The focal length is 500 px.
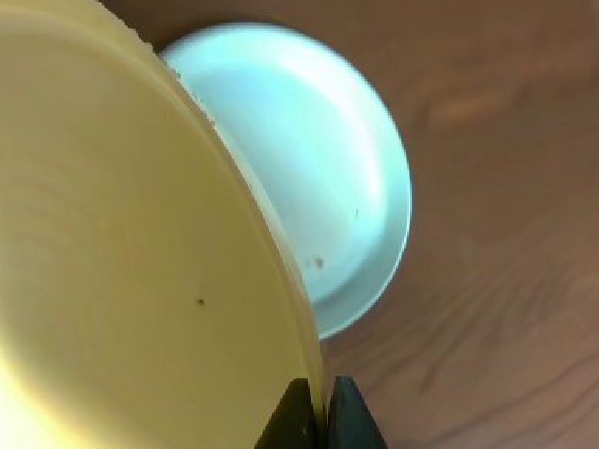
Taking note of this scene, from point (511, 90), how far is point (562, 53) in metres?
0.089

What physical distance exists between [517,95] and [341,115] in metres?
0.188

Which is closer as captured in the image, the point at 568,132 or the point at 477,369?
the point at 477,369

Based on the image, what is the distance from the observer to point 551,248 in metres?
0.423

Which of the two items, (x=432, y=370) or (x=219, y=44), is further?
(x=432, y=370)

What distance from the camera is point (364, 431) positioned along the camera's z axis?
0.073 meters

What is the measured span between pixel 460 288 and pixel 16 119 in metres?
0.322

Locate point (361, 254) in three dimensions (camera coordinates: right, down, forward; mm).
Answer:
(41, 20, 330)

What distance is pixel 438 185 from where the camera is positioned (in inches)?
14.72

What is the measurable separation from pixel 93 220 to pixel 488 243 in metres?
0.335

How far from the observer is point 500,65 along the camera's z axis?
0.422 meters

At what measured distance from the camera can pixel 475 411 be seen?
365 millimetres

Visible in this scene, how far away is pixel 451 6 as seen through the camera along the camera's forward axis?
0.403m

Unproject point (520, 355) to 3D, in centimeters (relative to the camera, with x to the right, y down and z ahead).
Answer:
(17.7, 10.5, 39.2)

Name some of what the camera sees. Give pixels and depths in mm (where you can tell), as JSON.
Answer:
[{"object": "plate", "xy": [27, 271]}, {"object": "wooden table", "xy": [553, 271], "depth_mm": 421}]

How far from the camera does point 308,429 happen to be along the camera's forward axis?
2.88 inches

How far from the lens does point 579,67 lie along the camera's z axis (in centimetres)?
47.2

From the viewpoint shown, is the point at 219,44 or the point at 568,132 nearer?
the point at 219,44
